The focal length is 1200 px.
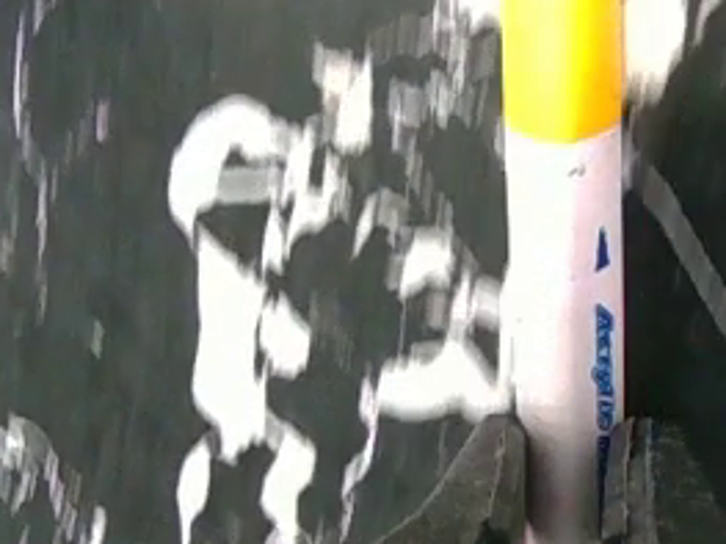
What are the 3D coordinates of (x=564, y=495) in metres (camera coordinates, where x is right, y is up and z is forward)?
(0.024, -0.027, 0.141)

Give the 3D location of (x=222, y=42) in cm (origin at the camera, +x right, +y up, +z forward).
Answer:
(-1.6, 2.7, 15.2)

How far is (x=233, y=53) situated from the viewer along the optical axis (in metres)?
0.152

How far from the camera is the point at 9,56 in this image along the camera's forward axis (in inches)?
6.63

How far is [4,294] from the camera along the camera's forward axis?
0.615ft

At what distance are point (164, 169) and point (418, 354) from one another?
0.040 metres

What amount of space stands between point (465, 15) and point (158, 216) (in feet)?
0.177

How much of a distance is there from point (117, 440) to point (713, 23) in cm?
11.1

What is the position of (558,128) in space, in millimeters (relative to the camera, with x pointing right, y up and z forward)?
(21, 15, 124)

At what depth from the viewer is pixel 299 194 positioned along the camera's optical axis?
0.513ft

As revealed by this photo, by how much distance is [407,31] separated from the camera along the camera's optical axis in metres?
0.140

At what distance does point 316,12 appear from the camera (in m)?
0.145

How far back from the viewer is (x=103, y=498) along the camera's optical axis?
0.197 metres

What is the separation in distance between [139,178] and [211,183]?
0.42 inches

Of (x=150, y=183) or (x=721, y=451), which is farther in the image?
(x=150, y=183)

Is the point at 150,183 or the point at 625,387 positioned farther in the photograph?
the point at 150,183

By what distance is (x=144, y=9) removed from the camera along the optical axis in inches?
6.12

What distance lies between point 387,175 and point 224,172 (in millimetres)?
23

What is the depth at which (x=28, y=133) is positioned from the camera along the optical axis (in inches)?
6.79

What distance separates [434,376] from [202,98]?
0.148 feet
